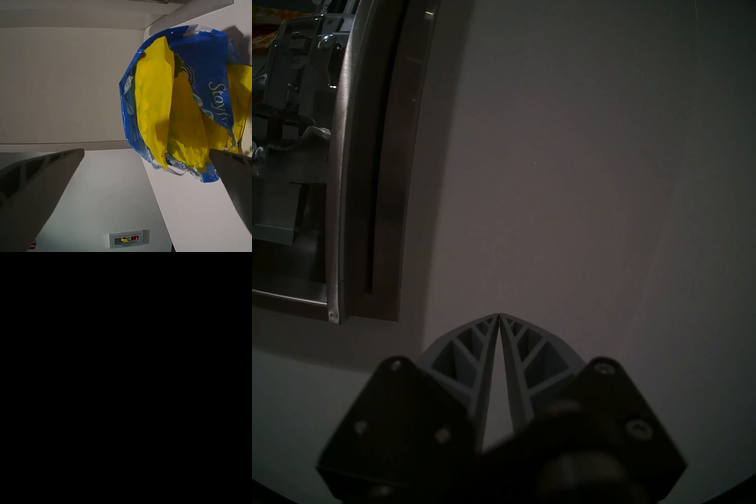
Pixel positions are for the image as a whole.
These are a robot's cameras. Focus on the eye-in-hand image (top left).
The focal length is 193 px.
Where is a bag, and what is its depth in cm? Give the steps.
Position in the image: (202, 56)
Edges: (119, 82), (247, 116)
Size in the image = √((247 − 119)² + (116 − 82)²) = 132 px
True size ≈ 12.7 cm
Distance from the camera = focal length × true size ÷ size in the image = 193 × 12.7 ÷ 132 = 18.6 cm
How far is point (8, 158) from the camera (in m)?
2.064
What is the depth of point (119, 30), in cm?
70.2
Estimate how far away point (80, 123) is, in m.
0.734
